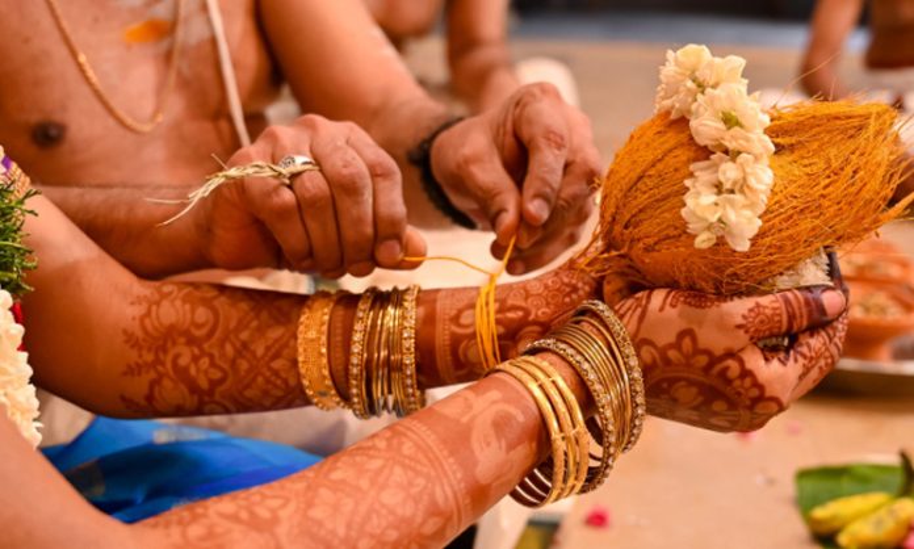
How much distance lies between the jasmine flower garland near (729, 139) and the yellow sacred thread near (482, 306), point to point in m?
0.206 meters

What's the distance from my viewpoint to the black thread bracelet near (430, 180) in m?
1.253 meters

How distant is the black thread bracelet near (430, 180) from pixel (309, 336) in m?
0.263 meters

